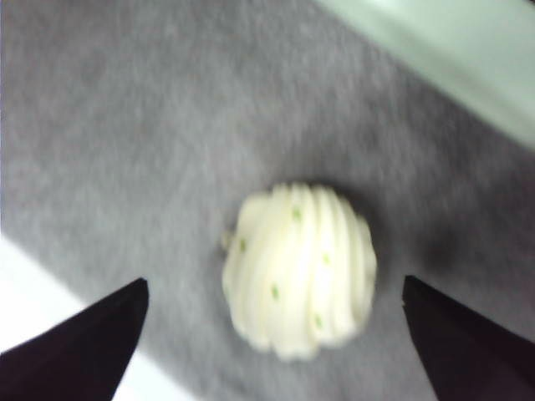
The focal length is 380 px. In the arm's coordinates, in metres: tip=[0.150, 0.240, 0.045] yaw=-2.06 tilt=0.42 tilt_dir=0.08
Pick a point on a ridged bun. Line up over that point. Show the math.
Ridged bun: pixel (299, 269)
Going straight down, the gripper lands at: (277, 289)
Offset right in the picture: about 0.009 m
Offset up in the picture: about 0.009 m
Picture right, in the arm's axes = (cos(yaw), sin(yaw)) = (cos(-2.06), sin(-2.06)) = (-0.470, -0.883)
Picture up, in the arm's axes = (-sin(yaw), cos(yaw)) = (0.883, -0.470)
Move = offset right * picture right + offset up * picture up = 0.009 * (-0.470, -0.883) + 0.009 * (0.883, -0.470) = (0.004, -0.012) m
Target = tip + move = (0.150, 0.240) + (0.004, -0.012) = (0.154, 0.228) m
Length of the move = sqrt(0.004^2 + (-0.012)^2) = 0.013 m
Lined up before the move (within 0.02 m)? 0.013 < 0.02, so yes
